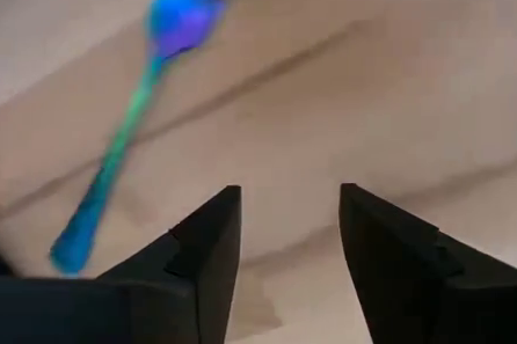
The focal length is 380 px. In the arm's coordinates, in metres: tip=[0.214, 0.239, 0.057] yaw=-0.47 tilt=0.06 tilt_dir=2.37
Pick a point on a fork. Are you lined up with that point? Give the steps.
Fork: pixel (140, 101)
Going straight down, the gripper lands at: (287, 135)
Offset right in the image: about -0.066 m
Offset up in the image: about 0.016 m
Image right, in the arm's axes = (cos(yaw), sin(yaw)) = (cos(-0.47), sin(-0.47)) = (0.892, -0.453)
Image up, in the arm's axes = (-sin(yaw), cos(yaw)) = (0.453, 0.892)
Move = offset right * image right + offset up * image up = -0.066 * (0.892, -0.453) + 0.016 * (0.453, 0.892) = (-0.052, 0.044) m
Goal = tip + move = (0.214, 0.239) + (-0.052, 0.044) = (0.162, 0.283) m
Distance to move = sqrt((-0.052)^2 + 0.044^2) = 0.068 m
Lined up (within 0.02 m)? 0.068 >= 0.02, so no
